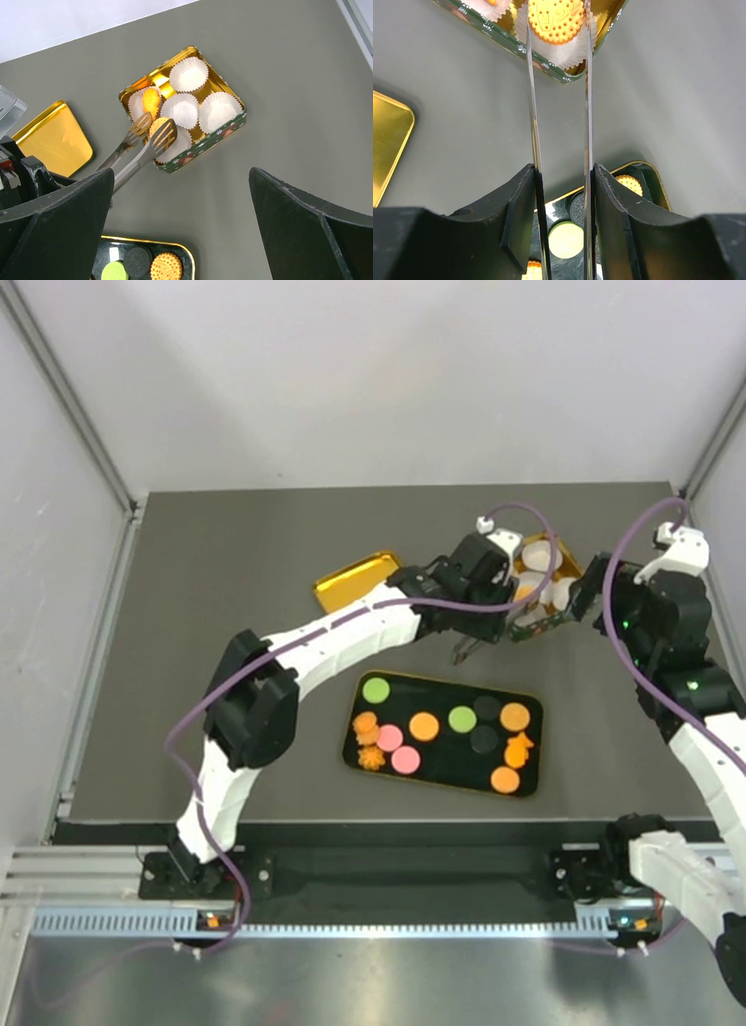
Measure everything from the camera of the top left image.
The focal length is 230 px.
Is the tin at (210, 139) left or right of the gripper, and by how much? 4.1 centimeters right
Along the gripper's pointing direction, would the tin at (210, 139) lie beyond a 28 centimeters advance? no
